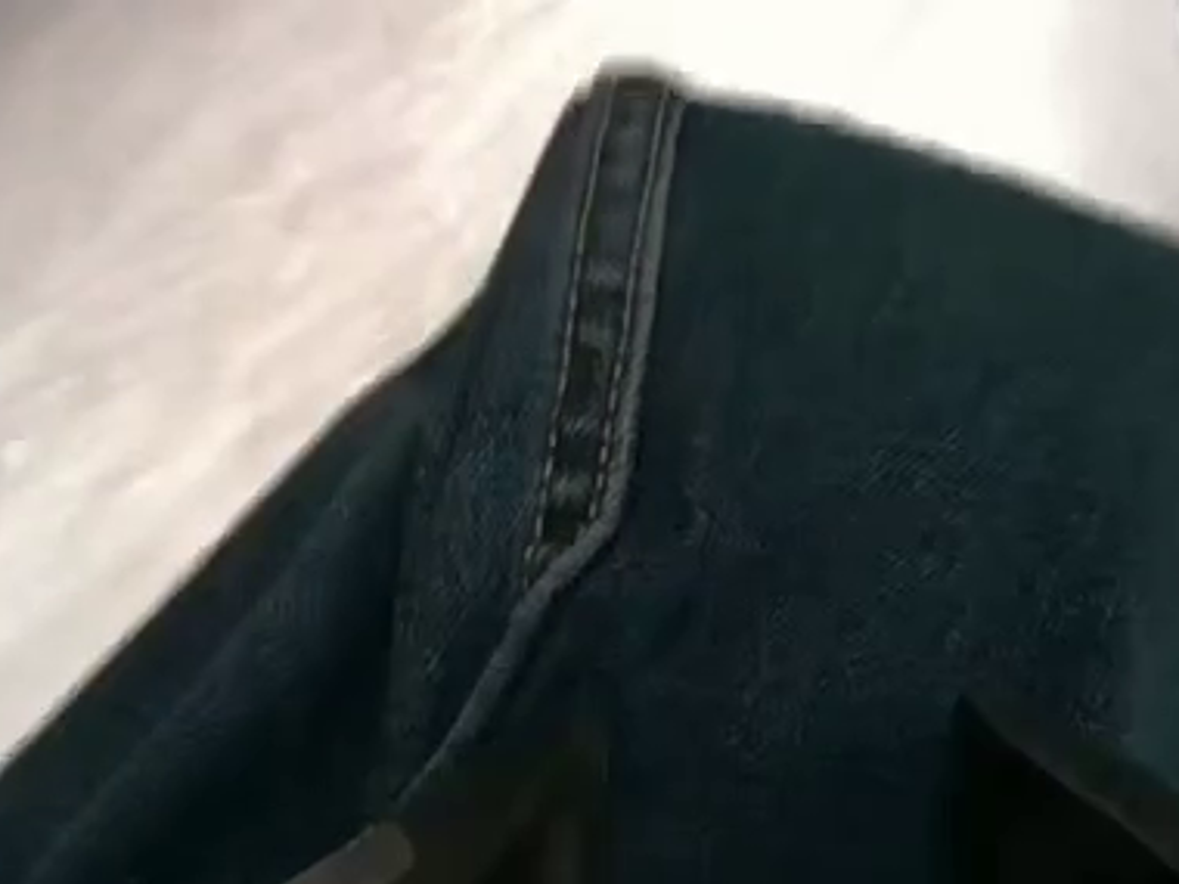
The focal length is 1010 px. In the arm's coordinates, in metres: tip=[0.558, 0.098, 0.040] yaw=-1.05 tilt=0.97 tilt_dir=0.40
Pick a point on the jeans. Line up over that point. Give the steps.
Jeans: at (848, 445)
Going straight down, the gripper lands at: (754, 779)
Error right in the image ~ 0.012 m
Error up in the image ~ 0.046 m
Image right, in the arm's axes = (cos(yaw), sin(yaw)) = (cos(-1.05), sin(-1.05)) = (0.498, -0.867)
Image up, in the arm's axes = (-sin(yaw), cos(yaw)) = (0.867, 0.498)
Move = error right * image right + error up * image up = 0.012 * (0.498, -0.867) + 0.046 * (0.867, 0.498) = (0.046, 0.013) m
Target = tip + move = (0.558, 0.098) + (0.046, 0.013) = (0.604, 0.111) m
Length of the move = sqrt(0.046**2 + 0.013**2) = 0.048 m
Lined up already (within 0.02 m)? 0.048 >= 0.02, so no
